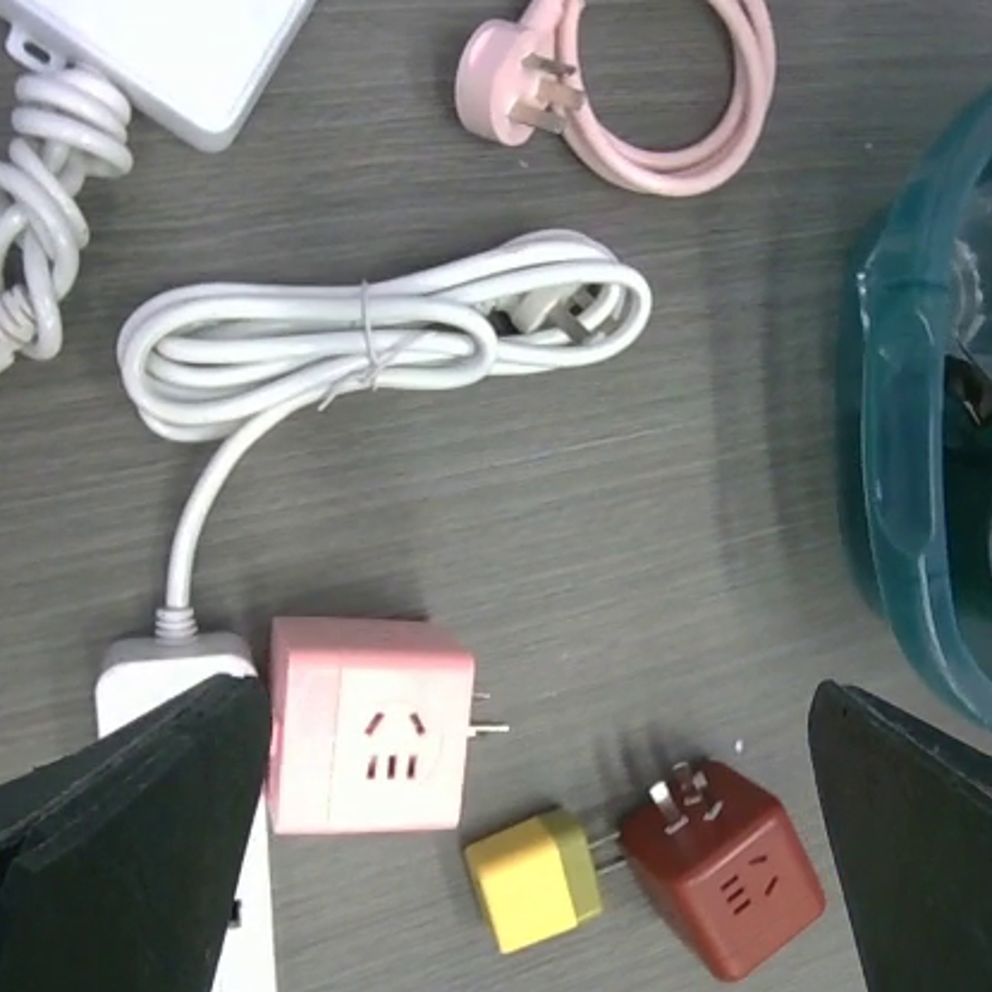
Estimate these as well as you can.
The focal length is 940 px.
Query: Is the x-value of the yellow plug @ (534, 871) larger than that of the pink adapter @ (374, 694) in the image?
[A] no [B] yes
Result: [B] yes
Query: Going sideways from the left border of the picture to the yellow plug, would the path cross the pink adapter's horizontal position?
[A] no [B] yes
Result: [B] yes
